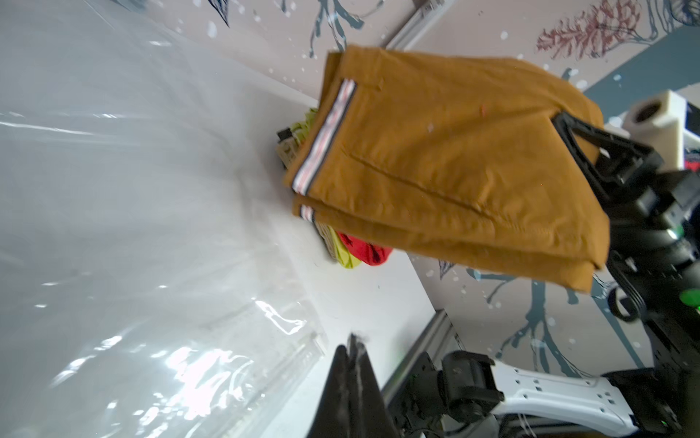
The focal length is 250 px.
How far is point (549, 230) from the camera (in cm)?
18.1
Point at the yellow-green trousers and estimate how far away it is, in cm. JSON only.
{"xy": [343, 258], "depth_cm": 44.3}
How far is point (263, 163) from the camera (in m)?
0.47
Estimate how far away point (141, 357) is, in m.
0.23
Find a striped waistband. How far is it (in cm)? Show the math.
Position in the image: (329, 129)
Edges: (297, 192), (353, 80)
Apparent size = √((353 − 297)² + (192 − 80)²) = 125 px
Real size ≈ 12.9 cm
Depth = focal length × real size ÷ apparent size = 250 × 12.9 ÷ 125 = 25.8 cm
